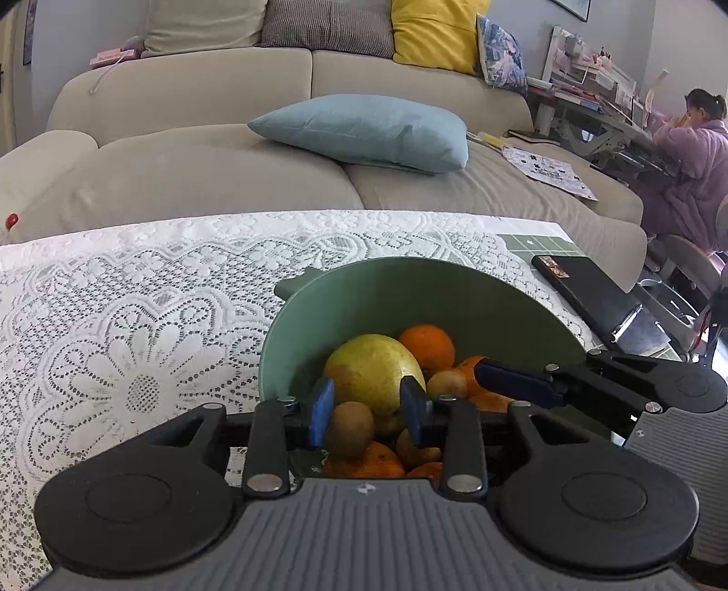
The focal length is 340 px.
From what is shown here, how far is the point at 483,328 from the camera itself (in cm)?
24.2

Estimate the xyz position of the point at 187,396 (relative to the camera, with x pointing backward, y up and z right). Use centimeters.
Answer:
(-21.2, -6.6, -12.7)

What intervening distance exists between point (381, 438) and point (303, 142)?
61.7cm

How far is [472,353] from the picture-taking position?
0.250 m

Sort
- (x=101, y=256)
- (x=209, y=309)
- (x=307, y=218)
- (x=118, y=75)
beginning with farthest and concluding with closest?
1. (x=118, y=75)
2. (x=307, y=218)
3. (x=101, y=256)
4. (x=209, y=309)

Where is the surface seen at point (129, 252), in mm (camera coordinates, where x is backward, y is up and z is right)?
(-331, 61, -281)

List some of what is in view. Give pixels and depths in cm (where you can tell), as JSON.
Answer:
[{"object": "brown fruit", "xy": [351, 428], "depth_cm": 15.2}, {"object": "black phone-like slab", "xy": [587, 296], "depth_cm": 37.9}, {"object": "blue cushion", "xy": [364, 132], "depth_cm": 59.5}, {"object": "white lace cloth", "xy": [137, 318]}, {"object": "large yellow-green pear", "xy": [371, 366], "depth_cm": 18.5}, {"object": "green bowl", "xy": [410, 291], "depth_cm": 24.1}]

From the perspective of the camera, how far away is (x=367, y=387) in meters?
0.179

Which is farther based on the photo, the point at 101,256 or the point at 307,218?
the point at 307,218

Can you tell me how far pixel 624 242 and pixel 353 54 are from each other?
1093 millimetres

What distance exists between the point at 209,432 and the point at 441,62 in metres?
1.395

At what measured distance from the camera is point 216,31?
2.574ft

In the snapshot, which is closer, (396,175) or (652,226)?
(396,175)

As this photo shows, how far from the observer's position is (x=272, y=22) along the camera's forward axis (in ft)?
2.759

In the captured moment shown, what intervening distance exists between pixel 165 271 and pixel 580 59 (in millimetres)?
1961

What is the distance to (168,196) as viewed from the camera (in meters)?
0.452

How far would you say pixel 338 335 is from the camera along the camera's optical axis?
0.222 metres

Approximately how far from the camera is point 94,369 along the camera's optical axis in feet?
0.678
